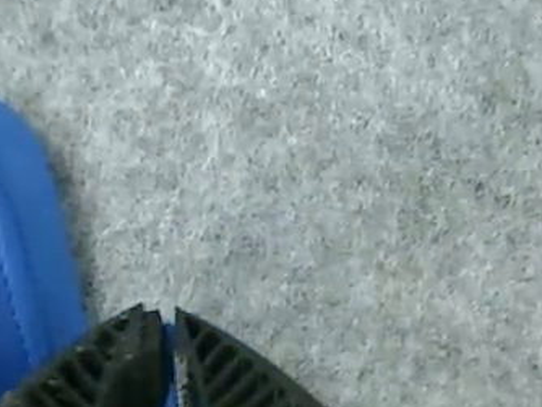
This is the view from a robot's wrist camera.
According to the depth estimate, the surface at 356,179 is six inches from the camera.
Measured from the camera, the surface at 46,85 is five inches away.
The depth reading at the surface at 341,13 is six inches.
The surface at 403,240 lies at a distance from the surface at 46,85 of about three inches.
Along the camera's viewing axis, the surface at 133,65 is six inches out.
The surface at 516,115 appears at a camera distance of six inches.
